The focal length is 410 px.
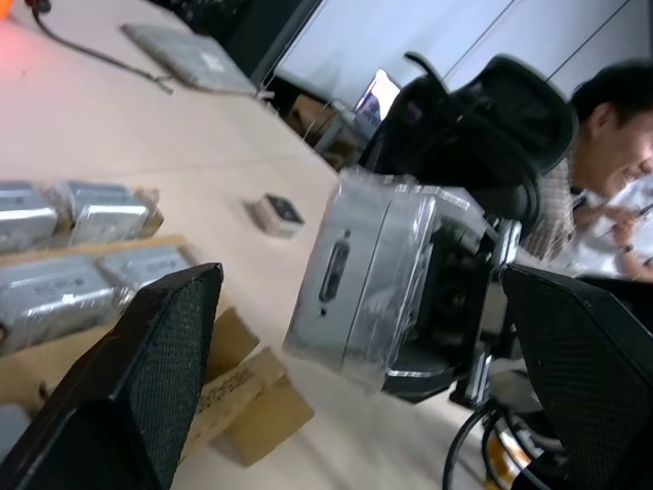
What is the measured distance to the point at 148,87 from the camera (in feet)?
1.474

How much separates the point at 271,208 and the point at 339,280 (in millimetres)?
299

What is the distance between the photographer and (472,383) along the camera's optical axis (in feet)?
0.443

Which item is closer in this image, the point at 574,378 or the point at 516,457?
the point at 574,378

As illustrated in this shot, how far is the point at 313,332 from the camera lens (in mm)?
97

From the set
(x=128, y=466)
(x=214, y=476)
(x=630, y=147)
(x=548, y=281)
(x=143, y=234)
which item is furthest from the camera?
(x=630, y=147)

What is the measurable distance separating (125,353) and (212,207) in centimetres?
30.5

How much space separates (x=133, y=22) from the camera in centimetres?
56.7

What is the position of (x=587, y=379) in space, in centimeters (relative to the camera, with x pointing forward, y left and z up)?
(6.9, -4.5, -2.3)

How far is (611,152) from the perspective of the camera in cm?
87.6

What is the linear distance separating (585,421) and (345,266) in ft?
0.178

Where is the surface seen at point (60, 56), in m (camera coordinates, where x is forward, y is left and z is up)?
(0.371, 0.244, 0.173)

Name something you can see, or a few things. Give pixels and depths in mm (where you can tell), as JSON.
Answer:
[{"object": "person", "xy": [614, 132], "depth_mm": 867}, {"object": "black office chair", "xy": [480, 111]}]

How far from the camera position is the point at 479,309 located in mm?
138

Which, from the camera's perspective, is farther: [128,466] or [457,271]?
[457,271]

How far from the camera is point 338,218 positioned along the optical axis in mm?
100

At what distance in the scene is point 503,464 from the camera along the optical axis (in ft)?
1.073
